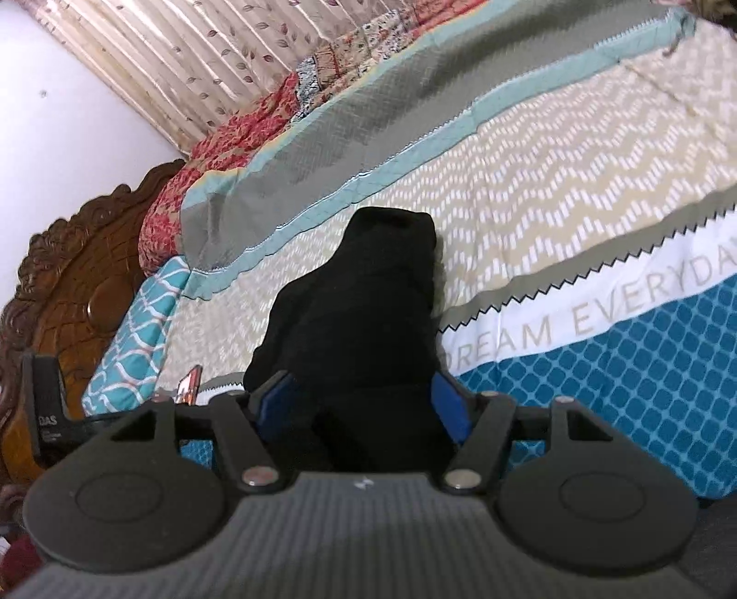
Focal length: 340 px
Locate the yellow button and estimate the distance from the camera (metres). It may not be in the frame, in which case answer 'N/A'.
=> N/A
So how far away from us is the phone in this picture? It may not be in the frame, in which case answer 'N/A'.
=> 0.532 metres
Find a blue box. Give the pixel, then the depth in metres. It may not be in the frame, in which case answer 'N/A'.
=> N/A
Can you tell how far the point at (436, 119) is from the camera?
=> 0.511 metres
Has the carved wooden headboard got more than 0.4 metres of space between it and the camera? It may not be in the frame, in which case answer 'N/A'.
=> Yes
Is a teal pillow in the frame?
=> Yes
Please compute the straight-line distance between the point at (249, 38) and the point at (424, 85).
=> 1.014 metres
